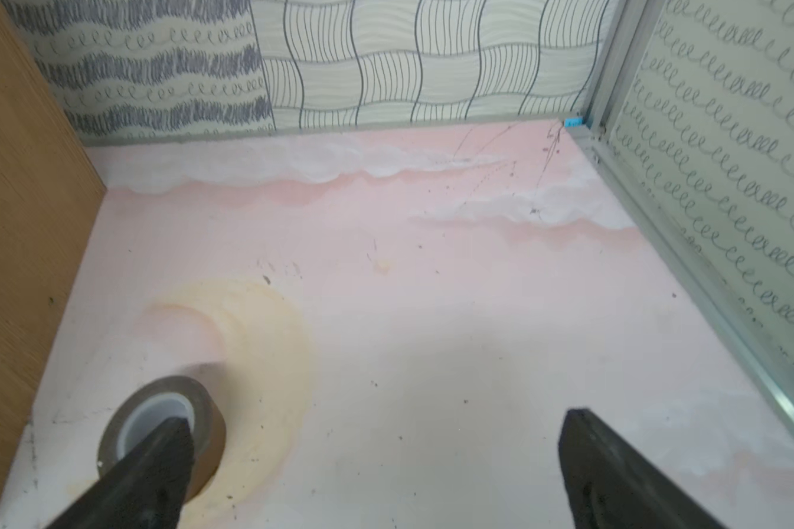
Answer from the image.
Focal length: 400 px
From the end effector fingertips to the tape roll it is 171 mm.
